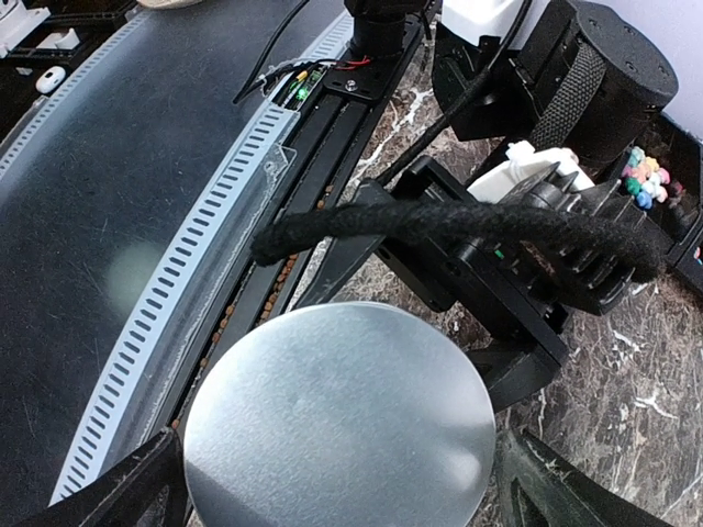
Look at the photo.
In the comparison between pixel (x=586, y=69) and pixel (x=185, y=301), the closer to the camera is pixel (x=586, y=69).
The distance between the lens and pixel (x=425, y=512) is 3 inches.
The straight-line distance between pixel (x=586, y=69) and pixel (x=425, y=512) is 7 inches.
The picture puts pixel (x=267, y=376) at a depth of 3 inches.
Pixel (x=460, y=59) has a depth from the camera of 8 inches.
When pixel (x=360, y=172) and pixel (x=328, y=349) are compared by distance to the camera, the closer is pixel (x=328, y=349).
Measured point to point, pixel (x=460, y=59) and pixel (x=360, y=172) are 7 inches apart.
